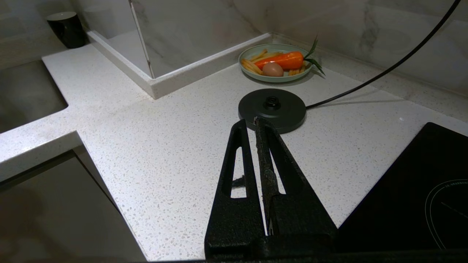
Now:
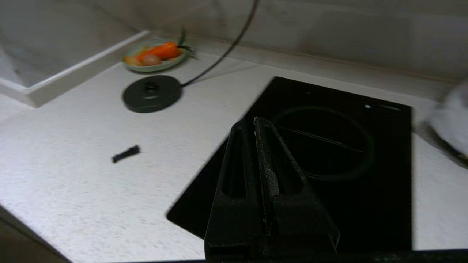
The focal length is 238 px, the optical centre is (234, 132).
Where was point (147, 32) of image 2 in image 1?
[269, 35]
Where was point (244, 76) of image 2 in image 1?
[383, 112]
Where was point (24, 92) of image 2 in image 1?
[149, 83]
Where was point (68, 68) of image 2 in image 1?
[189, 64]
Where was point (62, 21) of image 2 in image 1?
[198, 16]
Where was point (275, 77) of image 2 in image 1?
[428, 123]
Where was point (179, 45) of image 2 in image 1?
[305, 57]
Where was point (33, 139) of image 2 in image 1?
[149, 134]
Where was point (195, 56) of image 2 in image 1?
[320, 73]
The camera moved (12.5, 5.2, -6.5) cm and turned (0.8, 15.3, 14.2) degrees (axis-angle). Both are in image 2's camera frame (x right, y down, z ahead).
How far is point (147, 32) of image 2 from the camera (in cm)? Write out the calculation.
Same point in image 1: (269, 35)
Lens distortion: small
With the camera's turn undone = (269, 35) rotated by (-0.8, -15.3, -14.2) degrees = (181, 40)
Disparity in x = 181 - 147 = 34 px
Pixels from centre = 181 - 234 = -53 px
Depth = (focal length × move right - pixels from centre × move ahead) / disparity = (238 × 12.5 - (-53) × (-6.5)) / 34 = (2975 - 344.5) / 34 = 2630.5 / 34 = 77.4 cm
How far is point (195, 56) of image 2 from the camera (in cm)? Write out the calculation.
Same point in image 1: (320, 73)
Lens distortion: small
With the camera's turn undone = (320, 73) rotated by (-0.8, -15.3, -14.2) degrees = (238, 69)
Disparity in x = 238 - 195 = 43 px
Pixels from centre = 238 - 234 = 4 px
Depth = (focal length × move right - pixels from centre × move ahead) / disparity = (238 × 12.5 - 4 × (-6.5)) / 43 = (2975 - (-26)) / 43 = 3001 / 43 = 69.8 cm
